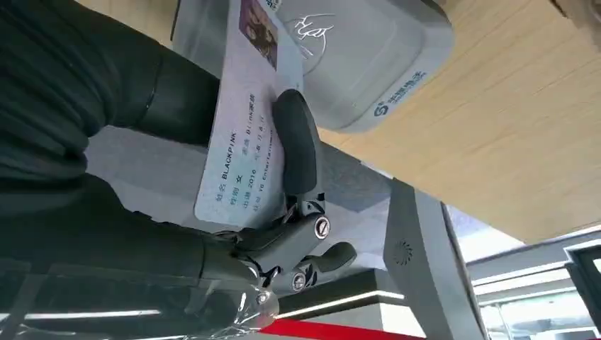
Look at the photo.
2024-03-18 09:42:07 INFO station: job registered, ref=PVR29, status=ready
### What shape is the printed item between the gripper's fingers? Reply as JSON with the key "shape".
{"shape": "flat rectangle with rounded corners"}

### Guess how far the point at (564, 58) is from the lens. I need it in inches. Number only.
7.4

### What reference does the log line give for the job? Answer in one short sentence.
The job reference is PVR29.

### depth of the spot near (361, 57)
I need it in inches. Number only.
6.1

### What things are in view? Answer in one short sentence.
A black gripper holding a printed card, a grey plastic object with a logo, a wood-look surface and a grey panel with small holes are in view.

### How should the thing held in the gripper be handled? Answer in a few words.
Grip gently, without bending it.

